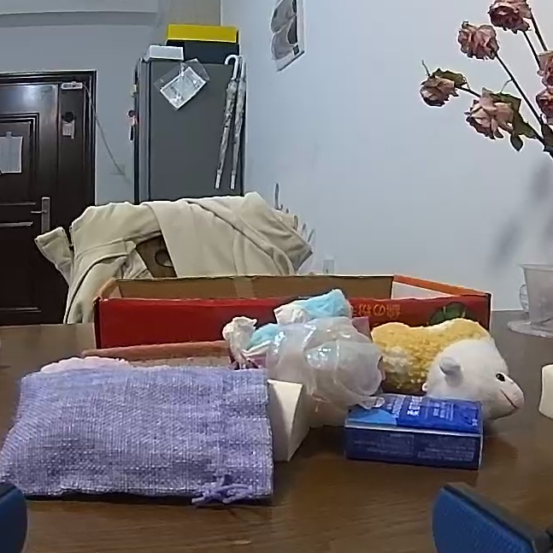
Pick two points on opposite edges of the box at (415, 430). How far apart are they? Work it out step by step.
Real span ≈ 7.3 cm
Edge pixels: (345, 424), (482, 436)
Span in pixels = √((482 − 345)² + (436 − 424)²) = 138 px
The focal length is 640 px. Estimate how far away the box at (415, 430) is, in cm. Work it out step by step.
Distance = focal length × real span ÷ span in pixels = 640 × 7.3 ÷ 138 = 33.9 cm
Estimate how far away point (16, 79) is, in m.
4.510
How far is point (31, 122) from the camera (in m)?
4.612
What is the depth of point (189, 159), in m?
3.257
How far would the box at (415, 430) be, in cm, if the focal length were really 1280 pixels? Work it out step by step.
Distance = focal length × real span ÷ span in pixels = 1280 × 7.3 ÷ 138 = 67.7 cm
